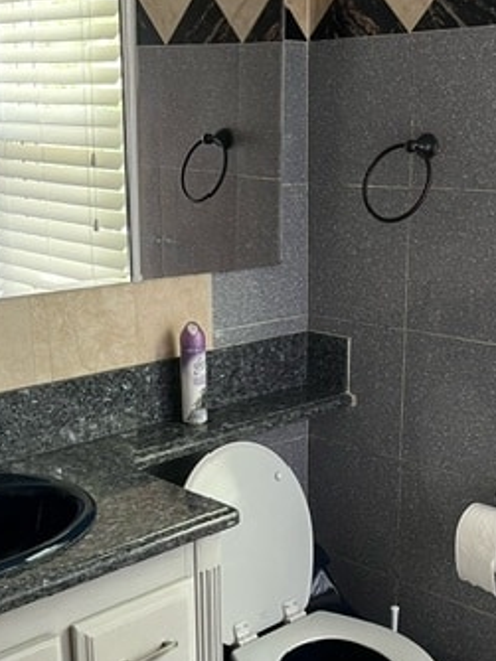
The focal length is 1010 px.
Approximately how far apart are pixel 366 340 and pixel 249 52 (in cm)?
70

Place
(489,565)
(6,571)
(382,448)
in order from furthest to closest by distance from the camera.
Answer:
(382,448) > (489,565) > (6,571)

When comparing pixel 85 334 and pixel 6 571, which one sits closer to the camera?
pixel 6 571

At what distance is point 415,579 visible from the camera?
236 centimetres

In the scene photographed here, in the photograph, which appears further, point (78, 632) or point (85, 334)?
point (85, 334)

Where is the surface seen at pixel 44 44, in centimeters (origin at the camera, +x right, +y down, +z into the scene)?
(-38, -53, 197)

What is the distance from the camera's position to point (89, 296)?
209 cm

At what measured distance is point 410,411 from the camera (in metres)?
2.32

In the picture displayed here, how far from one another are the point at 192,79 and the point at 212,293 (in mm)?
459

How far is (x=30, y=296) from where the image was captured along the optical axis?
1.99 m

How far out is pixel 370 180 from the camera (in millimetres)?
2336

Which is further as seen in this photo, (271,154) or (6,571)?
(271,154)

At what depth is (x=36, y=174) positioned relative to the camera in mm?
1989

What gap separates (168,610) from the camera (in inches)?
67.0

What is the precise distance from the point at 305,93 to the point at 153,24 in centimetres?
45

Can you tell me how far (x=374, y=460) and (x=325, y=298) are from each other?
0.41 m

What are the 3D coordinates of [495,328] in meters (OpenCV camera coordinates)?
(0.52, 0.00, 2.13)

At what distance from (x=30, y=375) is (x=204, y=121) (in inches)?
27.2

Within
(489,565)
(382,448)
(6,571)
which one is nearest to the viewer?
(6,571)

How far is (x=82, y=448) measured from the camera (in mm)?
2066

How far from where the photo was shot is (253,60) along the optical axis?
2325 mm

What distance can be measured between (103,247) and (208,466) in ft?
1.63

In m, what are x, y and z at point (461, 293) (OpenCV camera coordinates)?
(0.46, -0.08, 2.18)
